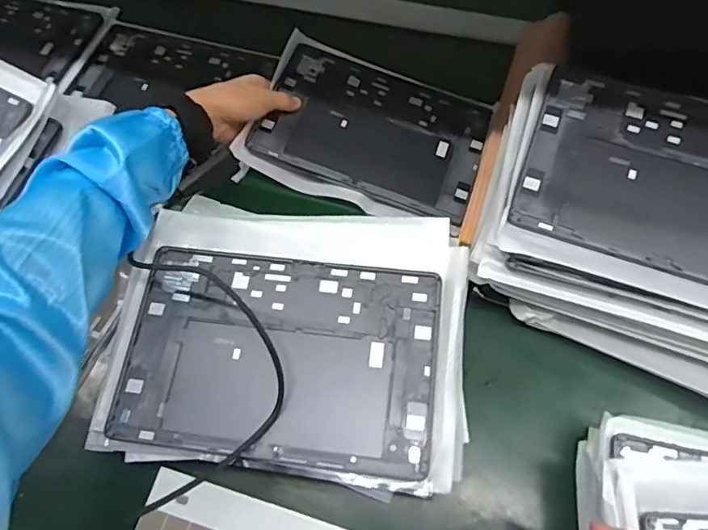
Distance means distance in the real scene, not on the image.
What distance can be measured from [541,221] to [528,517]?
25.0cm

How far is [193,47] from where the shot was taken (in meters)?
0.697

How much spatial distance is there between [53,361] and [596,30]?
669 mm

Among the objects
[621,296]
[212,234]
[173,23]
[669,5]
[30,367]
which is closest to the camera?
[30,367]

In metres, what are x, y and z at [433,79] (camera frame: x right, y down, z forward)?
(0.116, -0.270, 0.764)

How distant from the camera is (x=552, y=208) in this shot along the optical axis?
447mm

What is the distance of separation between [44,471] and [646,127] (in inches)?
24.54

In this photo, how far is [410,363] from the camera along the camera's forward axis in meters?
0.429

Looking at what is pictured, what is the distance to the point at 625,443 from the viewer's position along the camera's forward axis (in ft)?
1.348

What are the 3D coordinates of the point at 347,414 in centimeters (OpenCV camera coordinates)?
(-0.5, 11.9, 41.9)

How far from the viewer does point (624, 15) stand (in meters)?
0.626

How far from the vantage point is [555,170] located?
45.8cm

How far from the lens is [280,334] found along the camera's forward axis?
443 mm

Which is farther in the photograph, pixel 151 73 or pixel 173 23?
pixel 173 23

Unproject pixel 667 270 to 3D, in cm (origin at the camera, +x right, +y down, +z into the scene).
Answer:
(25.3, 0.4, 42.3)

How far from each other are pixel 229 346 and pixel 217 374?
0.025 m

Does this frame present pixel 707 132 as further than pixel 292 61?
No

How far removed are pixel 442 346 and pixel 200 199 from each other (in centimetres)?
32.3

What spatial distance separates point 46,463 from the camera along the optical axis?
18.89 inches

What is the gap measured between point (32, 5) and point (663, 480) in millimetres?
926

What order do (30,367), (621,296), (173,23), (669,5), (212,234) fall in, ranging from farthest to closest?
1. (173,23)
2. (669,5)
3. (212,234)
4. (621,296)
5. (30,367)

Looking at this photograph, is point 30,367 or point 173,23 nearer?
point 30,367

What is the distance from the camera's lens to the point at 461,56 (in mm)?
747
